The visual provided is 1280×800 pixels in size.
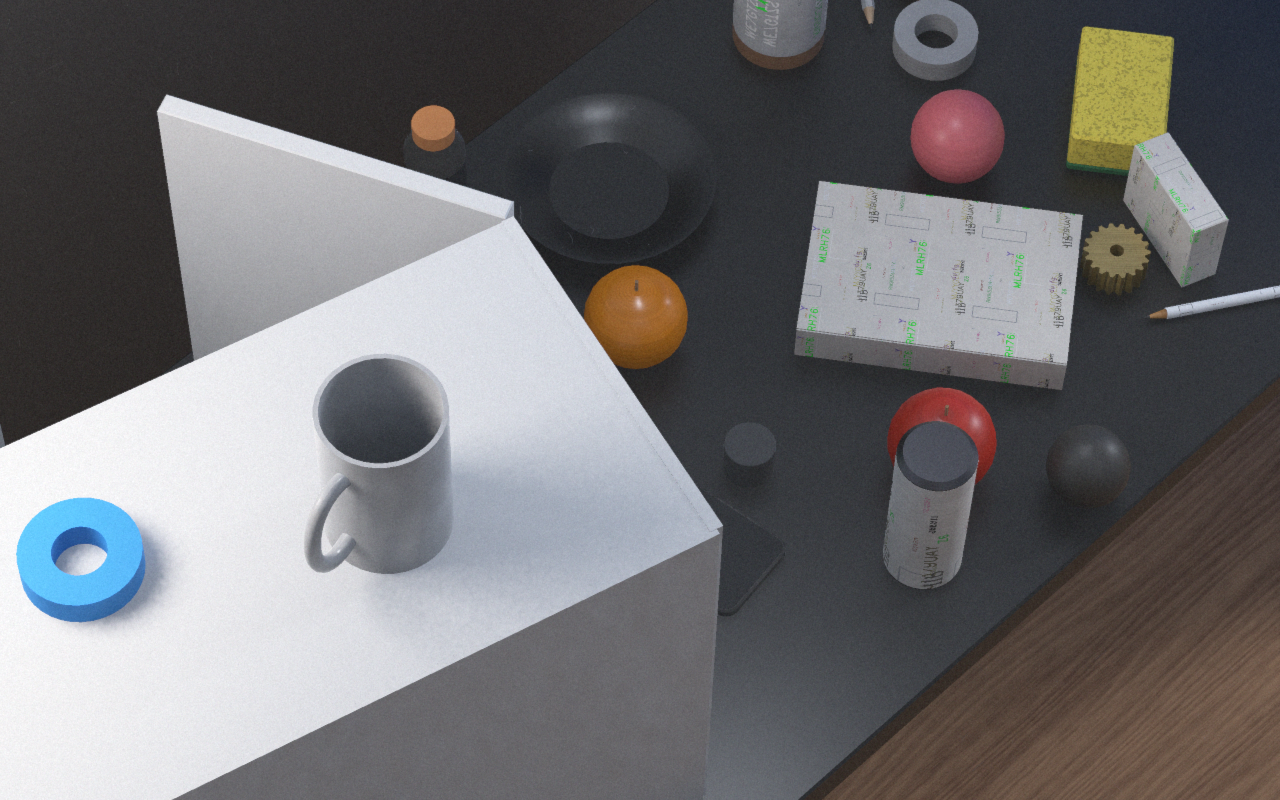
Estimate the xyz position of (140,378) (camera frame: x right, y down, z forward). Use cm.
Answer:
(-41.7, -1.8, 321.2)

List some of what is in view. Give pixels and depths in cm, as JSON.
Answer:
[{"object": "book", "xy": [939, 285], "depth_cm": 266.9}, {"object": "mug", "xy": [381, 497], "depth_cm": 211.5}]

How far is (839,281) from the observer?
267.0 cm

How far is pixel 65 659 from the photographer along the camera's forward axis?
215.1 cm

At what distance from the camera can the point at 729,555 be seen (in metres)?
2.575

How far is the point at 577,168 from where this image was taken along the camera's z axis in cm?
275.4

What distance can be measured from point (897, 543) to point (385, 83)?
2.769ft

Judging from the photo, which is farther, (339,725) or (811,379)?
(811,379)

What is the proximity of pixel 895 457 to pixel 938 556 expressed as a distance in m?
0.089

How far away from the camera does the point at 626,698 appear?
2306 millimetres

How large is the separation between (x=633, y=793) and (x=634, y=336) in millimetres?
352

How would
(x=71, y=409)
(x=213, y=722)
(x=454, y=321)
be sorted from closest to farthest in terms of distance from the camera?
(x=213, y=722) → (x=454, y=321) → (x=71, y=409)

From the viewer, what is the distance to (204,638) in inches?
85.04

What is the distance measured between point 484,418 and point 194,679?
0.235 metres

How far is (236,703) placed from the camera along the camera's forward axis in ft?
7.013

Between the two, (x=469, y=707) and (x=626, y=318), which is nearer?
(x=469, y=707)

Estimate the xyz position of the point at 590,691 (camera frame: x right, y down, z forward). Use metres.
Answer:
(-0.029, 0.172, 2.273)

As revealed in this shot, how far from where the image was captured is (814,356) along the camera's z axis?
8.767 ft
